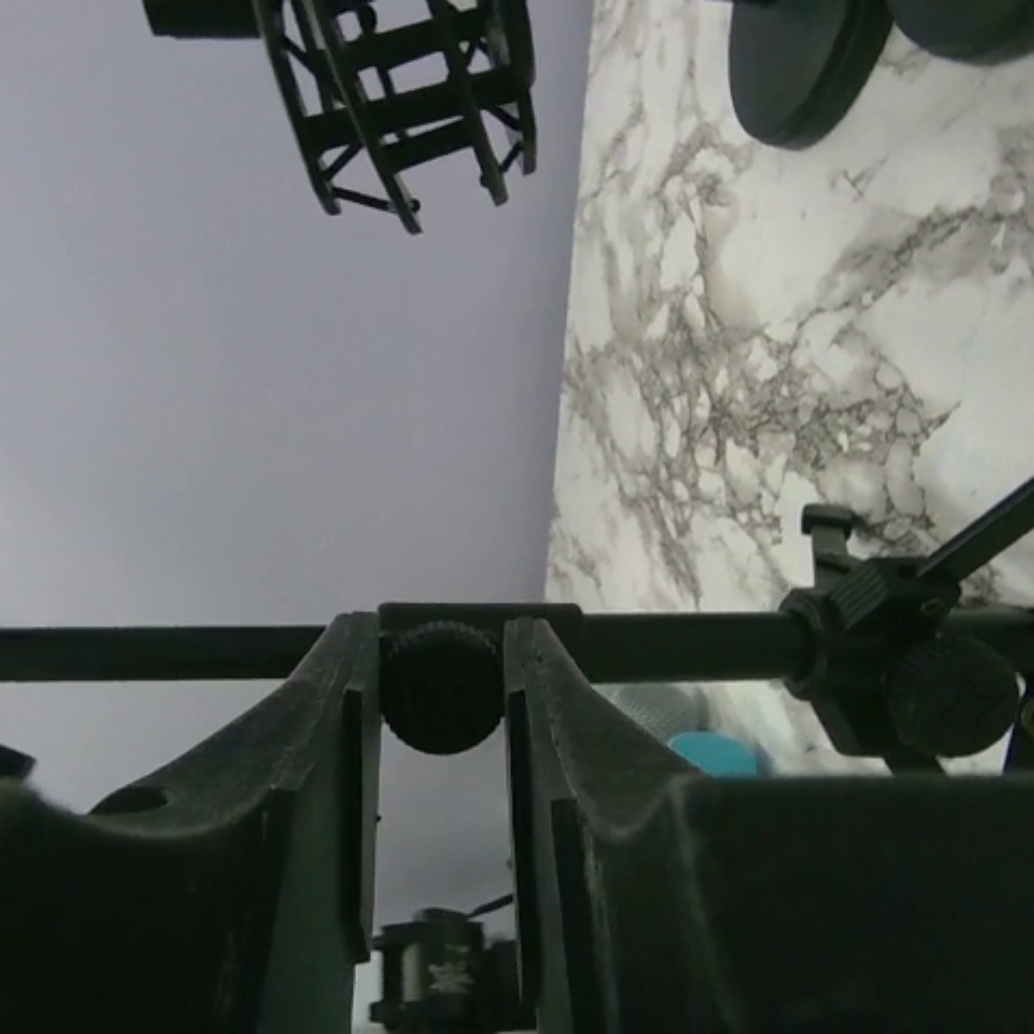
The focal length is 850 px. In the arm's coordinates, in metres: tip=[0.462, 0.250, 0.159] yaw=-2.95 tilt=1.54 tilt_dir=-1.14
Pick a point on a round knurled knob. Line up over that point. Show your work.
Round knurled knob: pixel (951, 690)
Spot straight below the gripper: (928, 651)
Gap right in the image ~ -0.002 m
Gap up in the image ~ -0.008 m
Image right, in the arm's axes = (cos(yaw), sin(yaw)) = (cos(-2.95), sin(-2.95)) = (-0.982, -0.190)
Image up, in the arm's axes = (-sin(yaw), cos(yaw)) = (0.190, -0.982)
Move = gap right * image right + gap up * image up = -0.002 * (-0.982, -0.190) + (-0.008) * (0.190, -0.982) = (0.000, 0.008) m
New position = tip + move = (0.462, 0.250) + (0.000, 0.008) = (0.462, 0.258) m
Length of the move = sqrt(0.000**2 + 0.008**2) = 0.008 m
Lined up before the move (within 0.02 m)? 0.008 < 0.02, so yes
